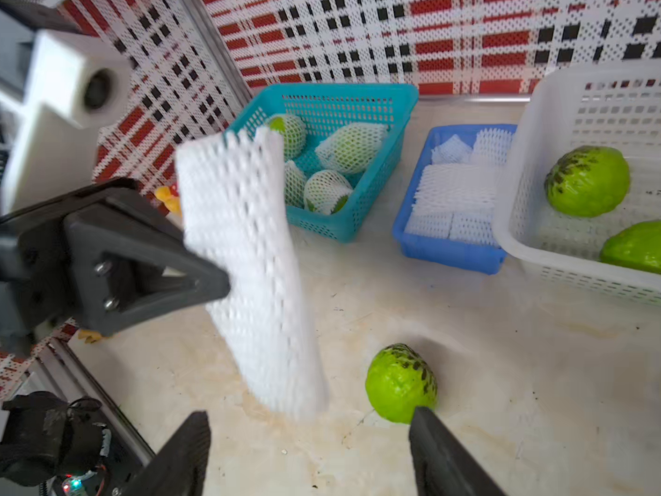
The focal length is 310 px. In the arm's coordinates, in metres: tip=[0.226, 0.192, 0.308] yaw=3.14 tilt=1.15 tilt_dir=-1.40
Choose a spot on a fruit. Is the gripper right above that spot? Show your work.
Fruit: at (401, 383)
Where the gripper would land: (411, 488)
Error right in the image ≈ 0.012 m (measured in the arm's xy plane; from this camera angle, the point appears left of the landing spot)
Error up in the image ≈ 0.076 m
Image right, in the arm's axes = (cos(yaw), sin(yaw)) = (cos(3.14), sin(3.14)) = (-1.000, 0.002)
Image up, in the arm's axes = (-sin(yaw), cos(yaw)) = (-0.002, -1.000)
Move = error right × image right + error up × image up = 0.012 × (-1.000, 0.002) + 0.076 × (-0.002, -1.000) = (-0.012, -0.076) m
Target = tip + move = (0.226, 0.192) + (-0.012, -0.076) = (0.214, 0.116) m
Distance to move = √((-0.012)² + (-0.076)²) = 0.077 m
Lined up (within 0.02 m)? 0.077 ≥ 0.02, so no
